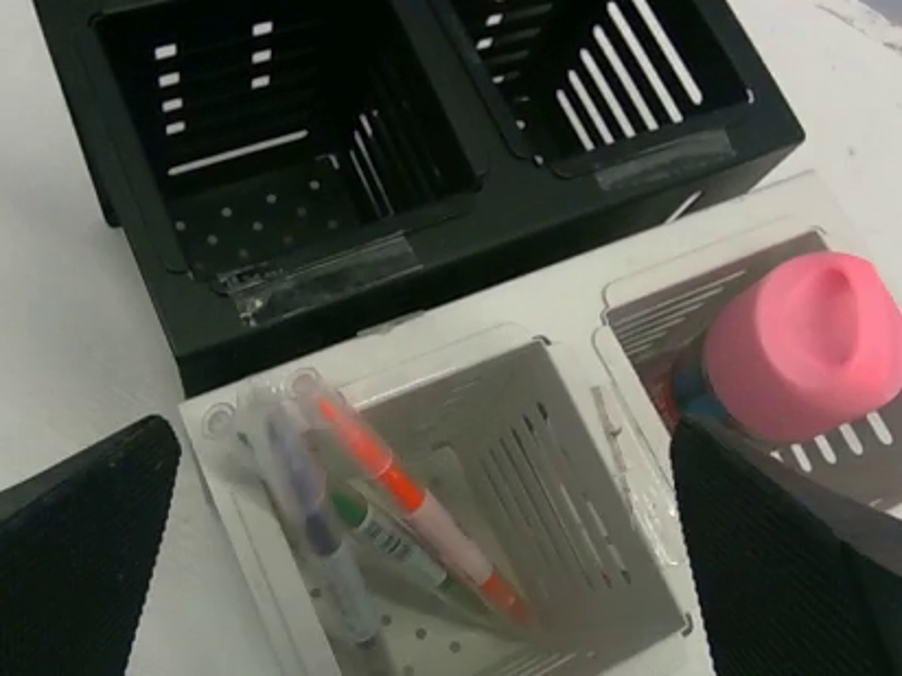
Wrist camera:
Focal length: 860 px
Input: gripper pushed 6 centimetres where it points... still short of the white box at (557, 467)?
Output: No
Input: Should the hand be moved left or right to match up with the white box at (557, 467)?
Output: Right, as far as I can tell.
